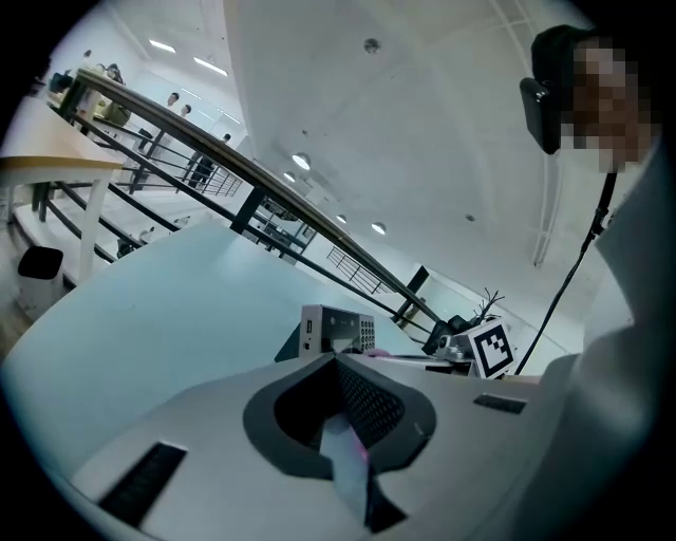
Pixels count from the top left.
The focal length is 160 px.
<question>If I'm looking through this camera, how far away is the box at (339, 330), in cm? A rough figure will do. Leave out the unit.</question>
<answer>19</answer>
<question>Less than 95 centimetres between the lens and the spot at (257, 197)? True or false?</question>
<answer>True.</answer>
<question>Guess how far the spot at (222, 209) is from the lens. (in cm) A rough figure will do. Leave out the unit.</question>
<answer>57</answer>
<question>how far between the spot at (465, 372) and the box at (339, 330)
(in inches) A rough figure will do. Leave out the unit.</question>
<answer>7</answer>
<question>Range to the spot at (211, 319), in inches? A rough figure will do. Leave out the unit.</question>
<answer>7</answer>
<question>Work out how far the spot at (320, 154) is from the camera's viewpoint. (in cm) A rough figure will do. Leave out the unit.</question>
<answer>369</answer>
